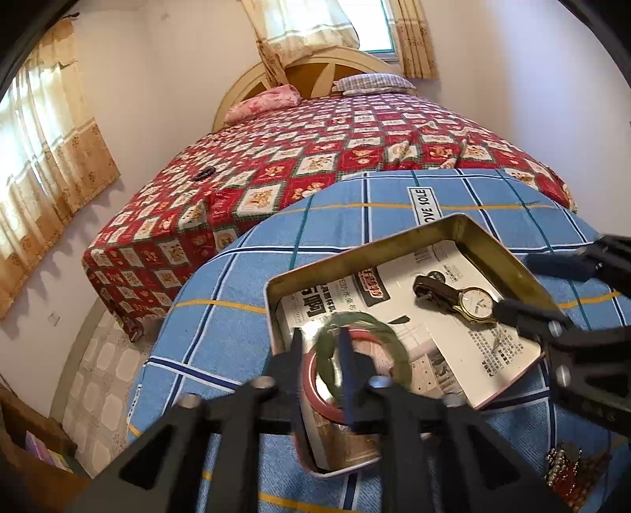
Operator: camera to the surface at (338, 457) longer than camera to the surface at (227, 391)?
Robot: no
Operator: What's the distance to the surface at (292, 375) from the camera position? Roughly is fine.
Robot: 0.08 meters
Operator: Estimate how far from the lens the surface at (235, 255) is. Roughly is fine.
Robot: 0.28 meters
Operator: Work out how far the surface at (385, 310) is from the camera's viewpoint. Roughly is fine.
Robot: 0.20 meters
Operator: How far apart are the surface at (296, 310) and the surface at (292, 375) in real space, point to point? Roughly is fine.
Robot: 0.13 meters
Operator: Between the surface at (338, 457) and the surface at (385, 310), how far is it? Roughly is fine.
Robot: 0.12 meters
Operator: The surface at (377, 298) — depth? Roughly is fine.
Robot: 0.21 meters
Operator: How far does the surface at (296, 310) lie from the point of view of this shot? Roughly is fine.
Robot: 0.21 meters
